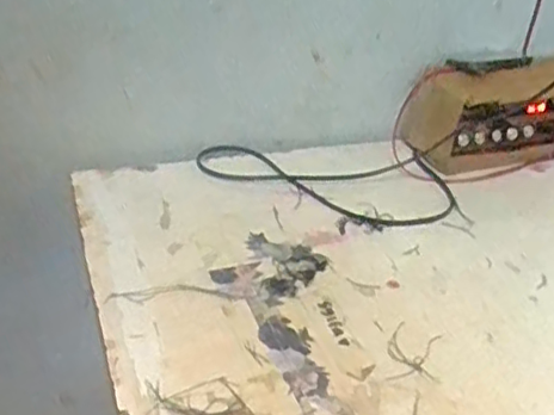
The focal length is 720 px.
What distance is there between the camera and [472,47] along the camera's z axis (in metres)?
0.694

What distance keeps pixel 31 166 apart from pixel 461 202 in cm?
39.3

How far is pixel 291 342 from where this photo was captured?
1.539 feet

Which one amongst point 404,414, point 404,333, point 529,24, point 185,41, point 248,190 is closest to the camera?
point 404,414

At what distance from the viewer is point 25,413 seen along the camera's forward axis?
780mm

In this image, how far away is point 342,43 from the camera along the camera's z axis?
64.9 cm

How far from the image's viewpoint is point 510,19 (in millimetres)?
686

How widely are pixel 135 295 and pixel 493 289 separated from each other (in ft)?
0.843

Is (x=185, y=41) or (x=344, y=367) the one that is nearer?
(x=344, y=367)

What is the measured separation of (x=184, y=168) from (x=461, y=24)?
29.4 centimetres

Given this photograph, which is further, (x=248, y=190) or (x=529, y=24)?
(x=529, y=24)

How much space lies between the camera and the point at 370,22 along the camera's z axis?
2.125 ft

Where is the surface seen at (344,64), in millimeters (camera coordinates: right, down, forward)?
(62, -131, 666)

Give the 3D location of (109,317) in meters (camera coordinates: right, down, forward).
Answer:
(-0.112, 0.074, 0.484)

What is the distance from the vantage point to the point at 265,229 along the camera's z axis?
0.571 meters

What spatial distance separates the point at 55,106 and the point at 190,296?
0.186 meters

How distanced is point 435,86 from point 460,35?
0.266 feet

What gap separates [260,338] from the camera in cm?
47.1

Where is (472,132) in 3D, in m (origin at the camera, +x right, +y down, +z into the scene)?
(0.176, -0.067, 0.652)

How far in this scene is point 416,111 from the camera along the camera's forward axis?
658mm

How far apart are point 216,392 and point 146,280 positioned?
0.395 feet

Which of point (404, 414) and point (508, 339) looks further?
point (508, 339)

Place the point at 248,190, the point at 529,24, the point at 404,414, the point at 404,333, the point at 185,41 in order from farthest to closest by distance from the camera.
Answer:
the point at 529,24 > the point at 248,190 > the point at 185,41 > the point at 404,333 > the point at 404,414
